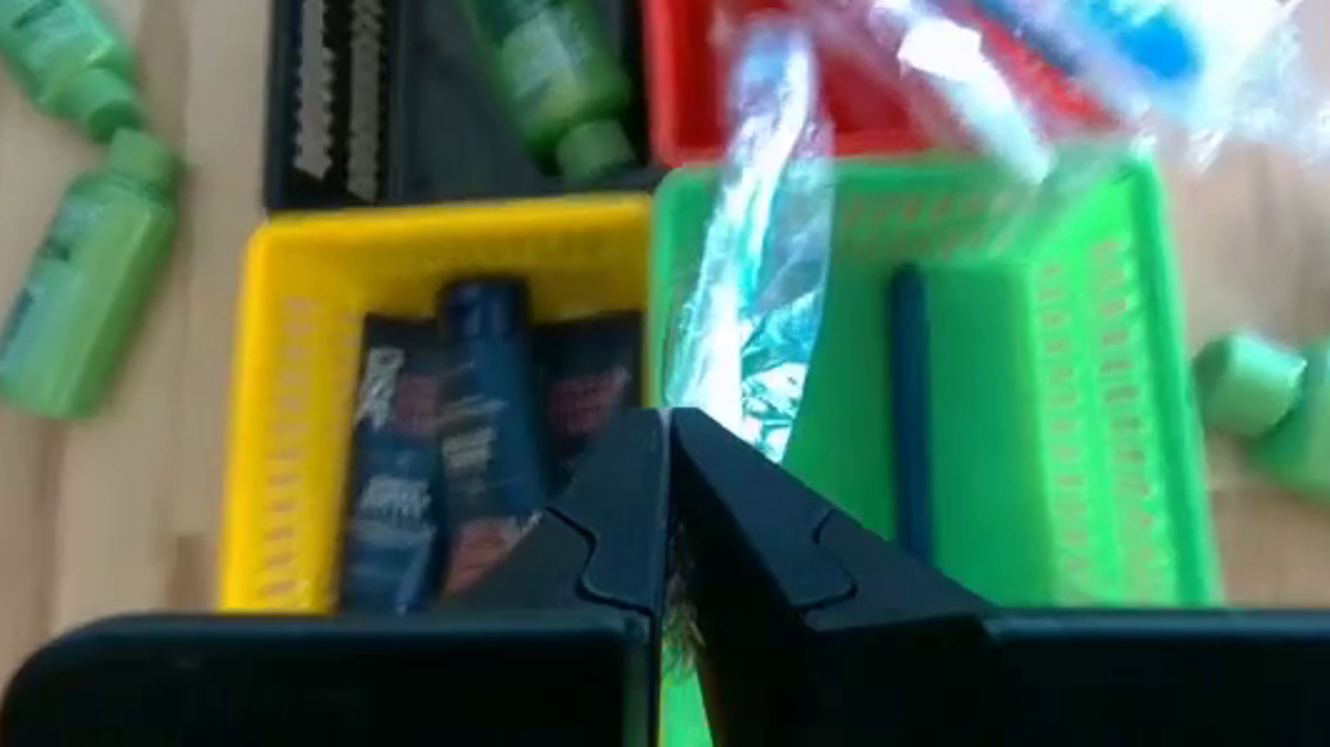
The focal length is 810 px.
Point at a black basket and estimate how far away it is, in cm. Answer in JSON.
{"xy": [391, 133], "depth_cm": 27.6}
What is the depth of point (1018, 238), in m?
0.212
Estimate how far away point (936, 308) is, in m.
0.231
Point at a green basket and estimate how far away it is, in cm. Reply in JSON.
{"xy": [1068, 445], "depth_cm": 21.2}
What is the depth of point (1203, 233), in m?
0.227
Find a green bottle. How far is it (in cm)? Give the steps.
Location: (101, 256)
Edge pixels: (32, 411), (154, 140)
Apparent size = sqrt((154 - 32)^2 + (411 - 140)^2) = 297 px
Actual size ≈ 9.8 cm
Depth = focal length * actual size / apparent size = 810 * 9.8 / 297 = 26.7 cm
